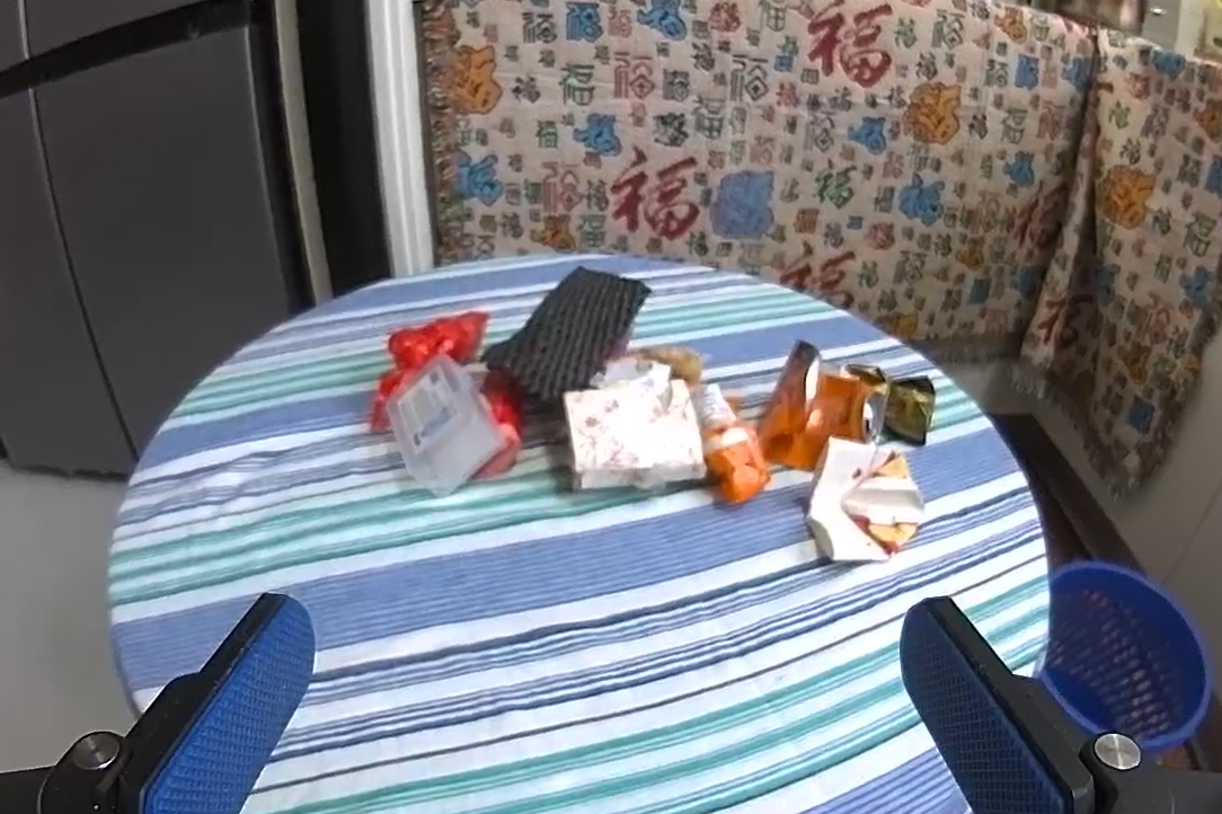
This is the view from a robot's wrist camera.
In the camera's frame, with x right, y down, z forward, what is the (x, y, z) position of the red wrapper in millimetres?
(-116, -42, 481)
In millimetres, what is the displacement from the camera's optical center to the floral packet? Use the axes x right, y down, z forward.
(10, 19, 402)
